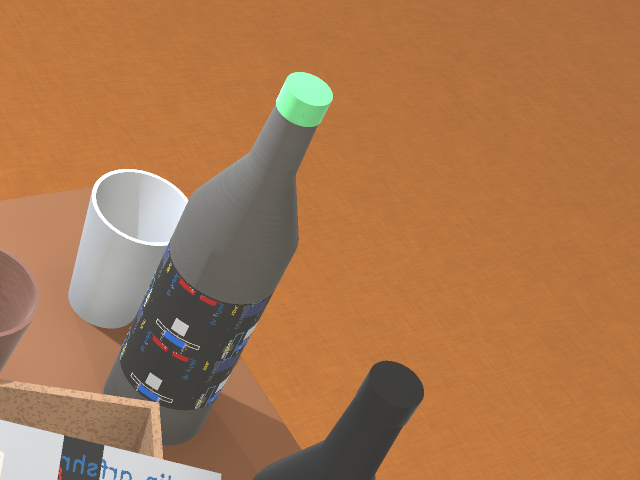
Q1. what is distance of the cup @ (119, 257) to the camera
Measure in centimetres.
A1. 109 centimeters.

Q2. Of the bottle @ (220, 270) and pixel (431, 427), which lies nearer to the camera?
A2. The bottle @ (220, 270).

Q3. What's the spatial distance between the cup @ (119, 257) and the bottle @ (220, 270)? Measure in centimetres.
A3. 14 centimeters.

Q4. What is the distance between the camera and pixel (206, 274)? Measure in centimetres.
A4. 98 centimeters.

